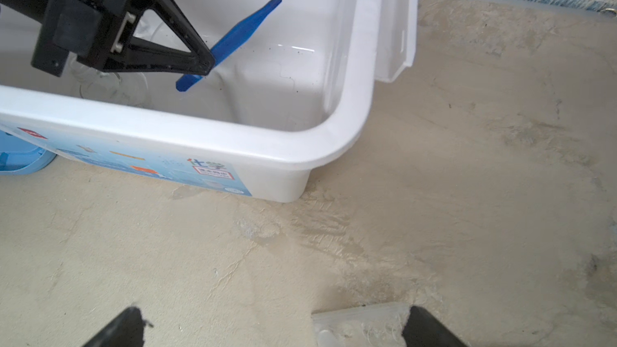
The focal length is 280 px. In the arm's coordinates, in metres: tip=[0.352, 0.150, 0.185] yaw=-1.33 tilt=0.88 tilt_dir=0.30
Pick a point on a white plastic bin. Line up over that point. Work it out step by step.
White plastic bin: at (184, 127)
Where the gripper would land: (285, 309)
Error right in the picture ≈ -0.038 m
Error up in the picture ≈ 0.072 m
Picture right, in the arm's axes = (cos(yaw), sin(yaw)) = (cos(-1.33), sin(-1.33)) = (0.238, -0.971)
Picture up, in the arm's axes = (-sin(yaw), cos(yaw)) = (0.971, 0.238)
Move = error right × picture right + error up × picture up = -0.038 × (0.238, -0.971) + 0.072 × (0.971, 0.238) = (0.061, 0.054) m
New position = tip + move = (0.352, 0.150) + (0.061, 0.054) = (0.413, 0.204) m
Distance to move = √(0.061² + 0.054²) = 0.081 m
Lined up already (within 0.02 m)? 0.081 ≥ 0.02, so no
